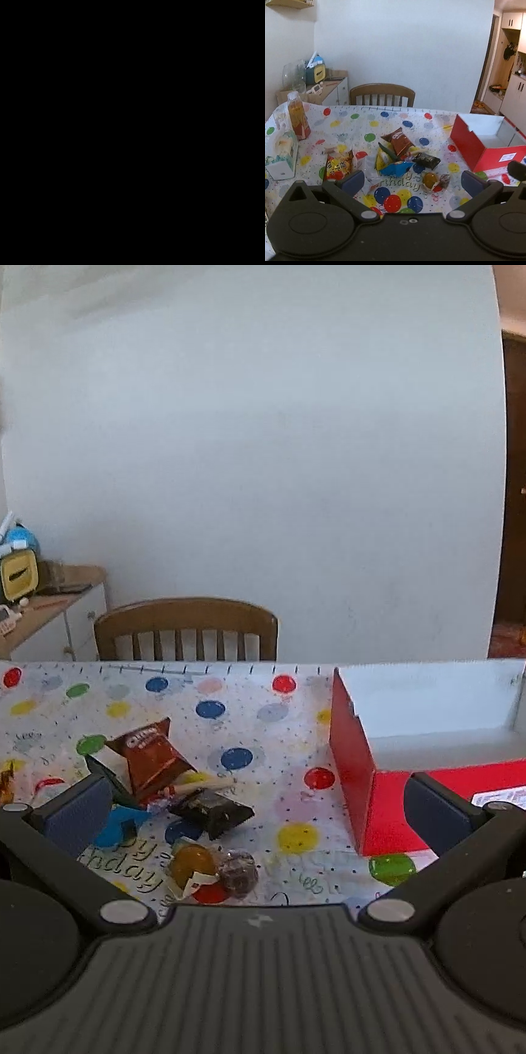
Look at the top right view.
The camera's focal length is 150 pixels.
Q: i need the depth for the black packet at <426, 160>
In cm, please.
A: 43.1cm
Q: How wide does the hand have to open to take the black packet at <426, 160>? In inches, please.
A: 1.6in
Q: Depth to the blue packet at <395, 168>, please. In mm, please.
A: 370mm
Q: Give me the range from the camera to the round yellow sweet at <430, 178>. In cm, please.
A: 38.0cm
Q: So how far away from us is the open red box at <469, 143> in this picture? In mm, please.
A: 464mm
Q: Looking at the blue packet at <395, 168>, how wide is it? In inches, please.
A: 1.5in
